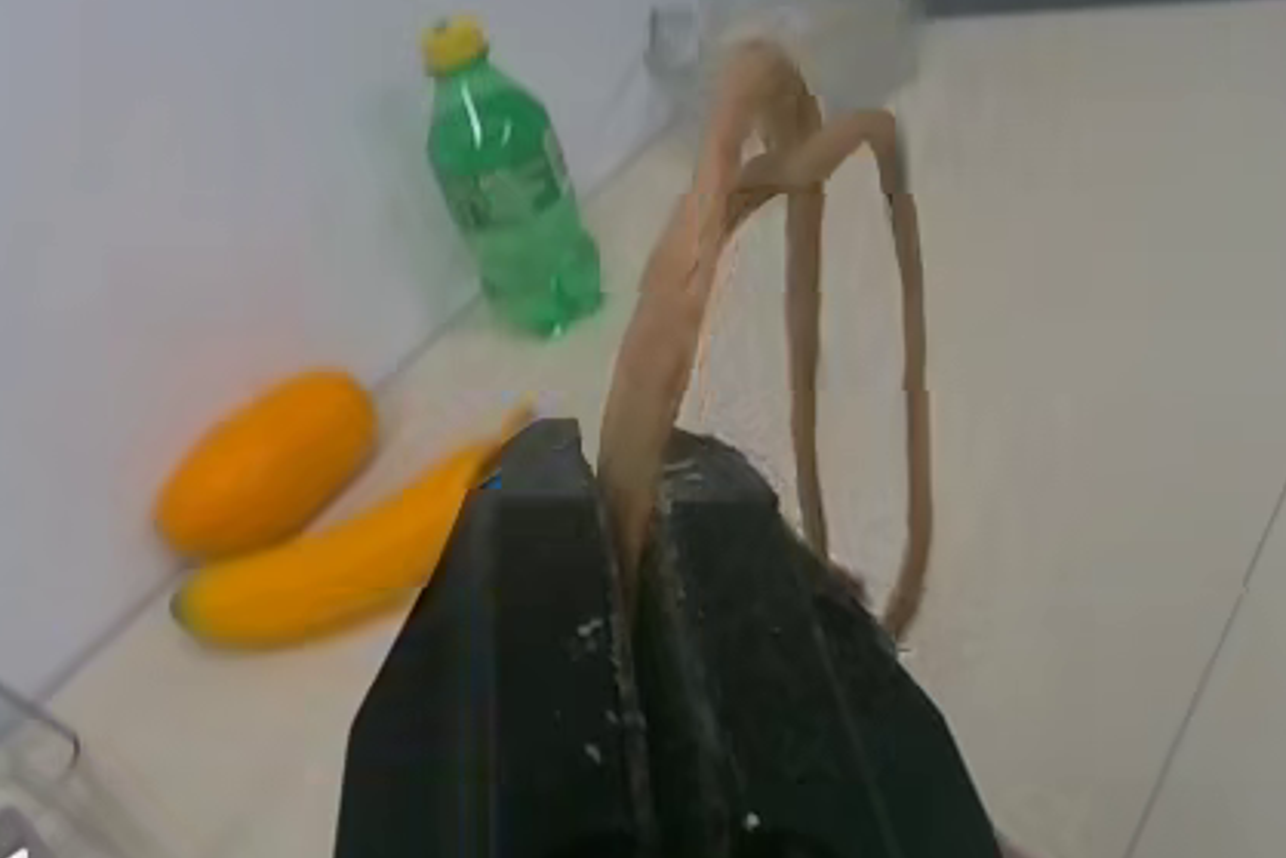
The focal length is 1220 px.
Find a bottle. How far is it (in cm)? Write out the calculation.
Position in the image: (490, 139)
Endpoints: (441, 20), (564, 328)
Apparent size = √((564 − 441)² + (328 − 20)²) = 332 px
Physical size ≈ 16.3 cm
Depth = focal length × physical size ÷ apparent size = 1220 × 16.3 ÷ 332 = 59.9 cm
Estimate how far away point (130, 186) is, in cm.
53.0
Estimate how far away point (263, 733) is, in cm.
45.0
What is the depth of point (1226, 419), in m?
0.40
